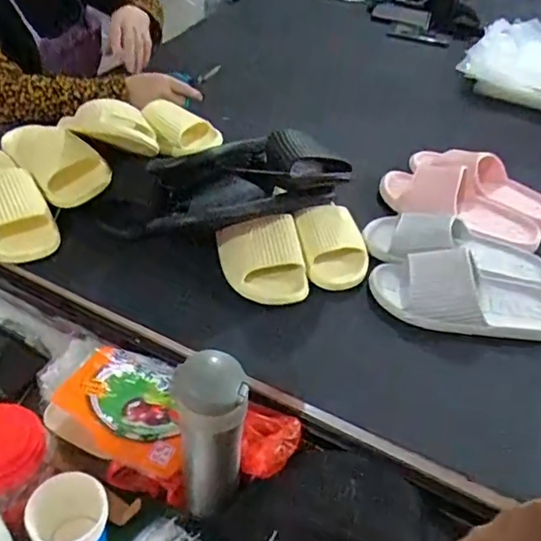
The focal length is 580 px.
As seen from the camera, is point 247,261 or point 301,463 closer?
point 301,463

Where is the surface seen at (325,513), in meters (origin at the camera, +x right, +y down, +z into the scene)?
(0.060, 0.265, 0.620)

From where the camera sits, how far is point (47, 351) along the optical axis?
2.627ft

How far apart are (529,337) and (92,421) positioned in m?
0.554

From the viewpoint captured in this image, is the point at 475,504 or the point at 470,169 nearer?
the point at 475,504

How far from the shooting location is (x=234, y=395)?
1.722 ft

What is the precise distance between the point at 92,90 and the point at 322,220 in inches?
20.31

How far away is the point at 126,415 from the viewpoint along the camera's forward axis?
620mm

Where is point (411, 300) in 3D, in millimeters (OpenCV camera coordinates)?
(191, 40, 778)

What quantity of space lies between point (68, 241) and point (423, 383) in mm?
539

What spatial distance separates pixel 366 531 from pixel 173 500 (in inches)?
8.80

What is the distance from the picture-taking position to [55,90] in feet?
3.425

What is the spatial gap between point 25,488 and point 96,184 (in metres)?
0.434

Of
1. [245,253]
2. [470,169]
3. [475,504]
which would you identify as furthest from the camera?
[470,169]

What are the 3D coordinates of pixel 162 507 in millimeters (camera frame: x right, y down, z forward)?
(-124, 274, 656)

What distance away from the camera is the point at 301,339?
74.5 cm

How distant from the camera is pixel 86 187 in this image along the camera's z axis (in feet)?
2.750

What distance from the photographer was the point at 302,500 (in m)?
0.632

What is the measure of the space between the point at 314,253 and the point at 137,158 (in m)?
0.318

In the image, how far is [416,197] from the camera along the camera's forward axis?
3.109ft

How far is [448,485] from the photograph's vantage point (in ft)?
1.992

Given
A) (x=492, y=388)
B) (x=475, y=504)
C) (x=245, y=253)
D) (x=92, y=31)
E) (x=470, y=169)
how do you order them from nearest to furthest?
1. (x=475, y=504)
2. (x=492, y=388)
3. (x=245, y=253)
4. (x=470, y=169)
5. (x=92, y=31)

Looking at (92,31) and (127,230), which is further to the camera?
(92,31)
